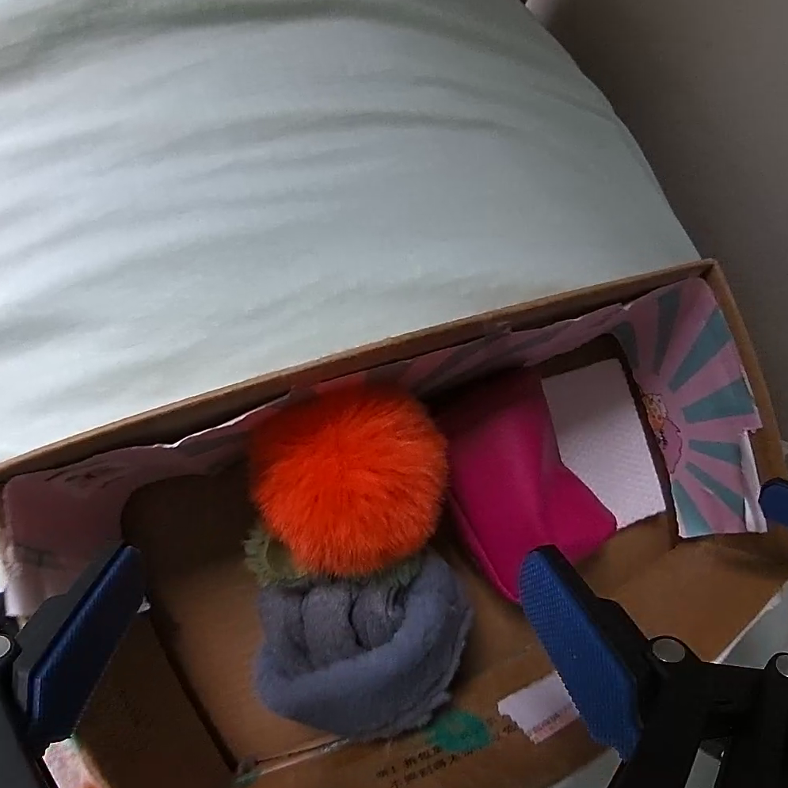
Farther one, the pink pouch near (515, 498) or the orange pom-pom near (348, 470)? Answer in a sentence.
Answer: Comparing the orange pom-pom near (348, 470) and the pink pouch near (515, 498), the more distant object is the pink pouch.
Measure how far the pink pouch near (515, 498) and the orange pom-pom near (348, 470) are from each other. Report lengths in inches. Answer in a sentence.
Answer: The Euclidean distance from the pink pouch near (515, 498) to the orange pom-pom near (348, 470) measures 3.2in.
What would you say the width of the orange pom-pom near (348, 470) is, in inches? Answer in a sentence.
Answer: In reality, the orange pom-pom near (348, 470) is 2.5in wide.
